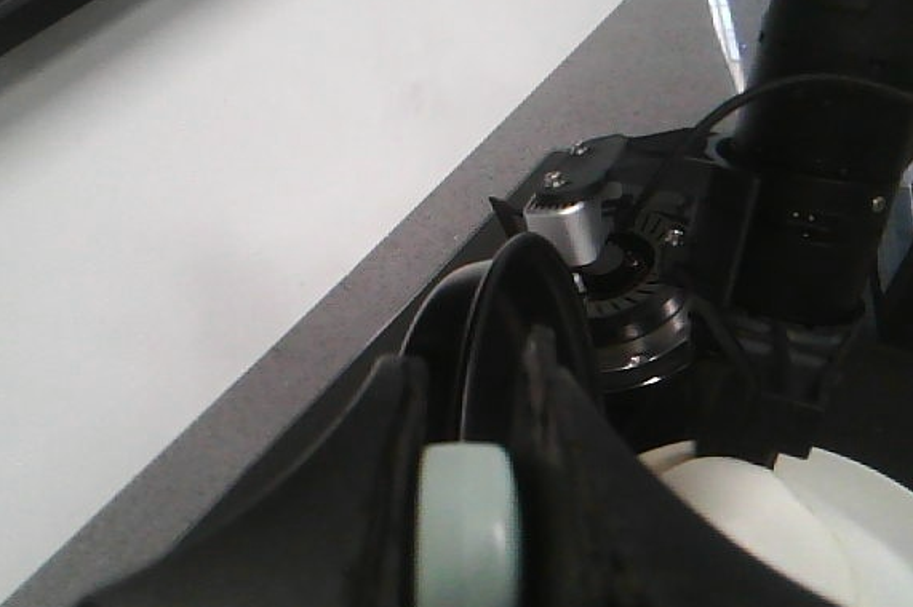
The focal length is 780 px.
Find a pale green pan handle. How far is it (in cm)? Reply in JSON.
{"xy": [467, 519], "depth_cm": 9.0}
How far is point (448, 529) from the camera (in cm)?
8.9
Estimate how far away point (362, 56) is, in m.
0.686
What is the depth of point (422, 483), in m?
0.094
